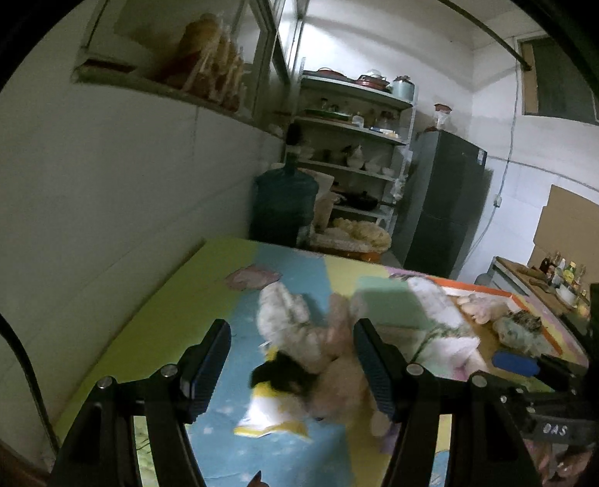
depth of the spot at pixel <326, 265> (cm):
43.8
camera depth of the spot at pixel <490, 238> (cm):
167.7
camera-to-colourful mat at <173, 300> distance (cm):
27.5
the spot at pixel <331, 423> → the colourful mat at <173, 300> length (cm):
24.1
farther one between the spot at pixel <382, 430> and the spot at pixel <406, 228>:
spot at pixel <406, 228>
